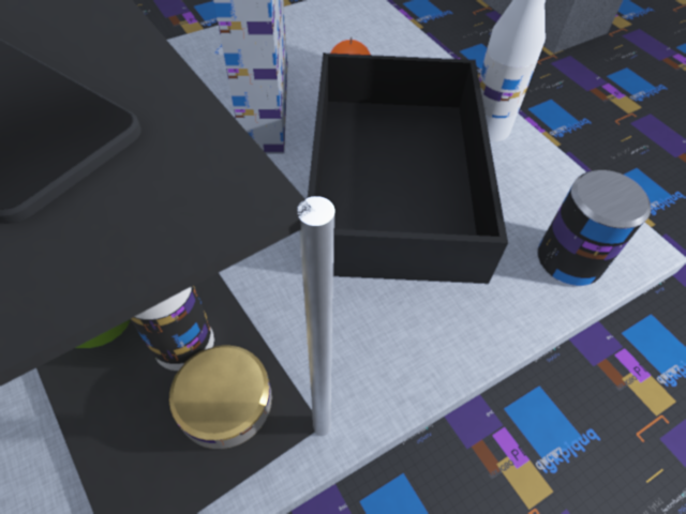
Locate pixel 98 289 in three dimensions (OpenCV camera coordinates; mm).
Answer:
(-94, 13, 199)

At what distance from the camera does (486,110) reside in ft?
2.179

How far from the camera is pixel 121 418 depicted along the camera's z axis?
46.6cm

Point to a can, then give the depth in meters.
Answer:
(221, 396), 0.444 meters

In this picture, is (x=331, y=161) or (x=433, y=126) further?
(x=433, y=126)

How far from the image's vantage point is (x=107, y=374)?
48.9 centimetres

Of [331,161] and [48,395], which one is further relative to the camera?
[331,161]

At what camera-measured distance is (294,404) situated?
47.7 cm

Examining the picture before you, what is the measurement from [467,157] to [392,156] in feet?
0.314

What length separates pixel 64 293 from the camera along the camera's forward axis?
19.8cm

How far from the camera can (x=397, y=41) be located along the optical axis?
0.830 metres

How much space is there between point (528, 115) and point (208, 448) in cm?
169.0

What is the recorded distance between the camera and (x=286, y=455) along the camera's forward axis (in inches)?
18.03

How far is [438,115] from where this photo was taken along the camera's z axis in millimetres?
723

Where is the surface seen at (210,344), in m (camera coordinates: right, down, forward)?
(-0.128, 0.084, 0.501)

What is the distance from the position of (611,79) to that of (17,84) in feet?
6.958

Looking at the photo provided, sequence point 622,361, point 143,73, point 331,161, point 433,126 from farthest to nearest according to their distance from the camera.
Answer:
point 622,361 > point 433,126 > point 331,161 > point 143,73

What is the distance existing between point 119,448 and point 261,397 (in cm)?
13.2
